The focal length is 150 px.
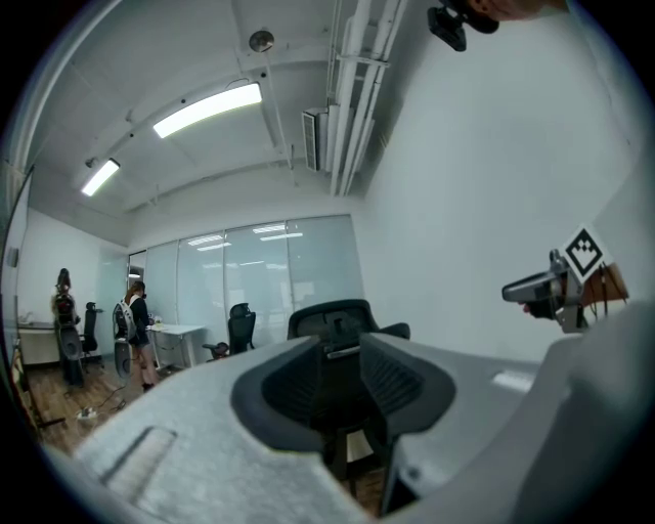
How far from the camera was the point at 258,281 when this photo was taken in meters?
2.158

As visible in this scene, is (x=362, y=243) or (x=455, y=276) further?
(x=362, y=243)

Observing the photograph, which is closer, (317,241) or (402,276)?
(402,276)

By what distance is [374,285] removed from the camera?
2.274m

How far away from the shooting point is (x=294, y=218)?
2.372m

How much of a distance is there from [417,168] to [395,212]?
1.843 feet

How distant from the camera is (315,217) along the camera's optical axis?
2.412 m

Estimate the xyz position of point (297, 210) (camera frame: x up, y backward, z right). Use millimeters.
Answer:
(825, -2404, -589)

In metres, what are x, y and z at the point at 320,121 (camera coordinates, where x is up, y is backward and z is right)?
(1.499, -1.317, -0.137)

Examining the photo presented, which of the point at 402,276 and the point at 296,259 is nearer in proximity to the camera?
the point at 402,276

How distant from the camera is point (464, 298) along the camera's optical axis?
0.841 meters

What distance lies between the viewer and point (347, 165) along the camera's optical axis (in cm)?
184.8

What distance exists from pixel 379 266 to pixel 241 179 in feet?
9.571

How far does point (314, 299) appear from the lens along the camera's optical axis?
2180 millimetres

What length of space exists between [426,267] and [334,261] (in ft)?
4.393

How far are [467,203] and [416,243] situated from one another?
640mm

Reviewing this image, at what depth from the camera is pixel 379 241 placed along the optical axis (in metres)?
2.162

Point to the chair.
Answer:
(334, 316)
